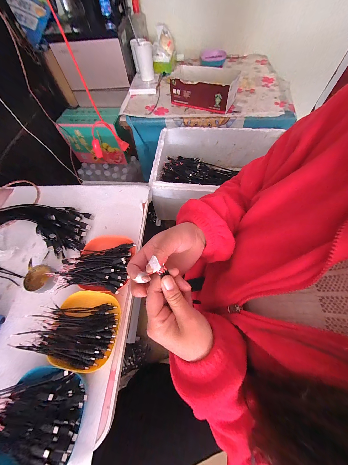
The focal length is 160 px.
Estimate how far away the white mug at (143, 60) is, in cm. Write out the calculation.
Edges: (140, 38), (146, 82)
Physical size ~ 21.6 cm
Size in pixels = sqrt((146 - 140)**2 + (82 - 38)**2) = 44 px
Distance = focal length * physical size / size in pixels = 160 * 21.6 / 44 = 78.5 cm
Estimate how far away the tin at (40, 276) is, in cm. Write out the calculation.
Edges: (24, 278), (57, 278)
Physical size ~ 8.3 cm
Size in pixels = 57 - 24 = 33 px
Distance = focal length * physical size / size in pixels = 160 * 8.3 / 33 = 40.2 cm
